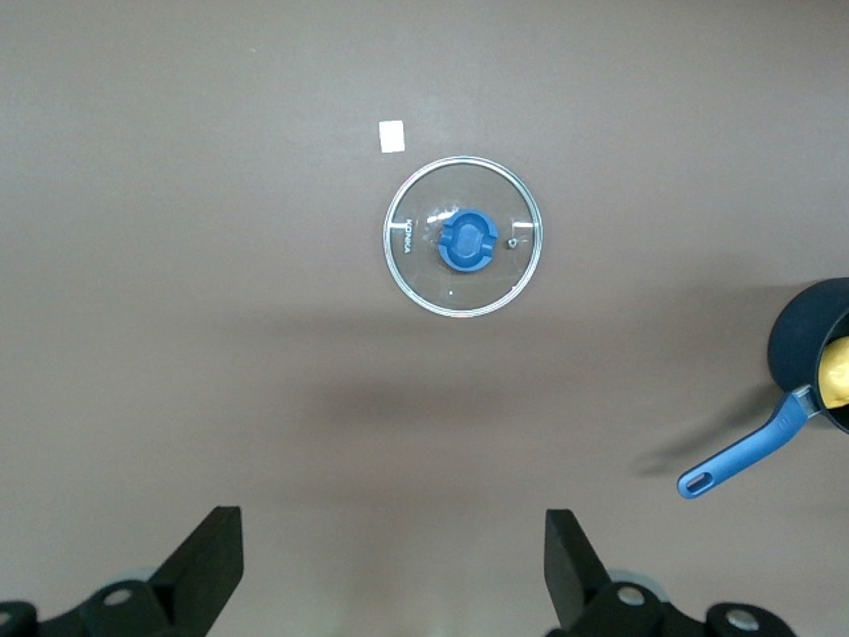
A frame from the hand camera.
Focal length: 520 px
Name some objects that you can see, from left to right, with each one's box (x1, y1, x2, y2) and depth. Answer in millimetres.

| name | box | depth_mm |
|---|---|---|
| white square paper | [379, 121, 405, 153] | 539 |
| glass pot lid | [383, 157, 543, 317] | 514 |

